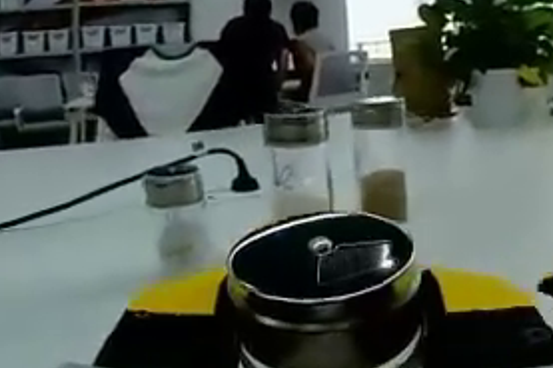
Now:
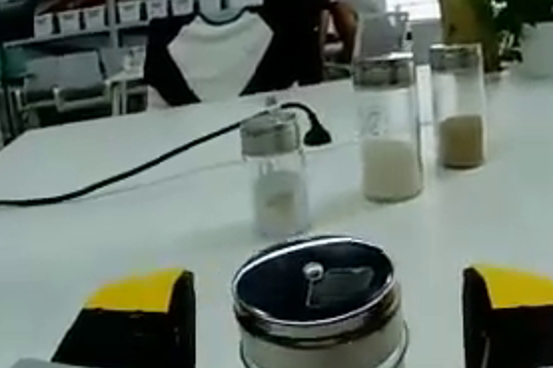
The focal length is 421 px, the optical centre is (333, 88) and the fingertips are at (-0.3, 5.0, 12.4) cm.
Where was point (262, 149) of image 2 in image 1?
[166, 200]
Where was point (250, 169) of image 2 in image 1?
[154, 219]
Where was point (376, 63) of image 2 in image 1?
[286, 119]
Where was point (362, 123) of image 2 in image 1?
[276, 176]
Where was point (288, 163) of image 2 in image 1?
[189, 215]
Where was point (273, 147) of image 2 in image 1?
[176, 199]
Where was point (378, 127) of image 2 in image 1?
[290, 180]
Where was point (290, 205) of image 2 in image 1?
[189, 256]
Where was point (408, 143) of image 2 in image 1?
[320, 197]
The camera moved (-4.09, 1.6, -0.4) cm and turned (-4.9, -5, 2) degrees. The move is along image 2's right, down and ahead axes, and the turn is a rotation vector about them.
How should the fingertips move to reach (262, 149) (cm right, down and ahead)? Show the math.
In image 1: (166, 200)
Lens distortion: too large to triangulate
Depth by eye ≈ 29.3 cm
Right of the camera = (x - centre x) · depth / focal length = (262 - 333) · 29.3 / 421 = -4.9 cm
Down from the camera = (y - centre y) · depth / focal length = (149 - 88) · 29.3 / 421 = 4.2 cm
Offset = (right, down, depth) - fingertips = (-4.9, 4.2, 29.3) - (-0.3, 5.0, 12.4) = (-4.6, -0.8, 16.9) cm
Between the fingers? no
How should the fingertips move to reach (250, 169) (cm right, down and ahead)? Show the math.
In image 1: (154, 219)
Lens distortion: too large to triangulate
Depth by eye ≈ 30.0 cm
Right of the camera ≈ -6.0 cm
Down from the camera ≈ 5.9 cm
Offset = (right, down, depth) - fingertips = (-6.0, 5.9, 30.0) - (-0.3, 5.0, 12.4) = (-5.7, 0.9, 17.6) cm
Between the fingers? no
